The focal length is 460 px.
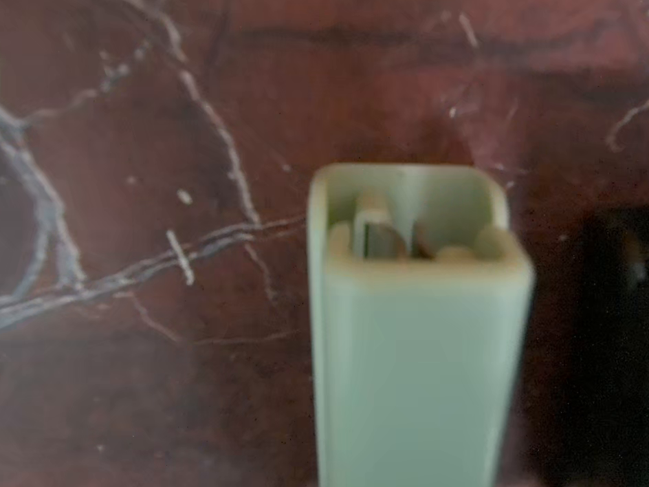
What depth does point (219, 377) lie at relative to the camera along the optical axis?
0.090 m

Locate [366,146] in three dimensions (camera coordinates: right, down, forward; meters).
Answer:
(0.007, -0.014, 0.074)

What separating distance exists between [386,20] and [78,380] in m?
0.080

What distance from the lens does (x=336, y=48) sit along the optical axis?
6.9 cm

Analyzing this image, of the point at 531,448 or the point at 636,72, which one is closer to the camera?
the point at 636,72

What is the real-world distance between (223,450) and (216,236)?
0.044 m

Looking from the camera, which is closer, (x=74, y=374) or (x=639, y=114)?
(x=639, y=114)

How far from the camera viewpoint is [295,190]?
77mm

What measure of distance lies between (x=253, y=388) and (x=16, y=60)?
6.1 cm

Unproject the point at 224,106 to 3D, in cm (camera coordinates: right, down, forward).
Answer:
(-1.4, -1.9, 7.3)

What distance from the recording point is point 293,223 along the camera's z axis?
79mm

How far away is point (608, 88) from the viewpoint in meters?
0.067

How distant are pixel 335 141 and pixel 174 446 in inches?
2.60

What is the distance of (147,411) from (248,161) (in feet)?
0.168

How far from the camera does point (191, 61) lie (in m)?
0.071

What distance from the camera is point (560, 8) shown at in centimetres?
6.4

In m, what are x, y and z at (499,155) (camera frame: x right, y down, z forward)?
(0.029, -0.013, 0.072)

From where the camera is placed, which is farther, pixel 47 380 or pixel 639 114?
pixel 47 380

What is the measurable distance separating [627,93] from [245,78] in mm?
59

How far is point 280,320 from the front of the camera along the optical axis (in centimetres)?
8.5

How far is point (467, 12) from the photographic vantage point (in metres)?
0.066
